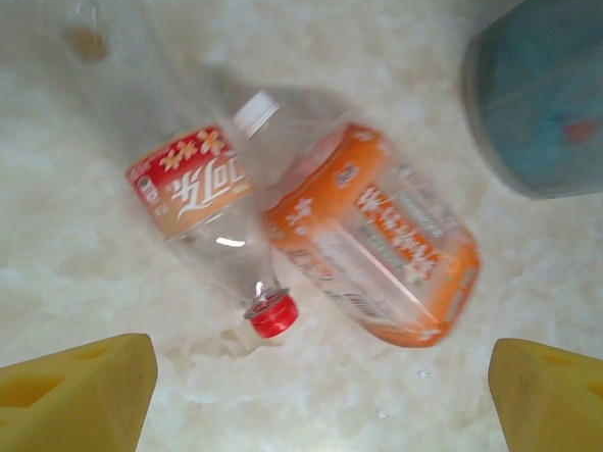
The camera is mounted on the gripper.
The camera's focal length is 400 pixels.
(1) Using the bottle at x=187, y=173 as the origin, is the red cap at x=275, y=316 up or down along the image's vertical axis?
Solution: down
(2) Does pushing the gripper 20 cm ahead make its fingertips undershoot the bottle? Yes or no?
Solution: no
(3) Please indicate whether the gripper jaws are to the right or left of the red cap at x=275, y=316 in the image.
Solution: right
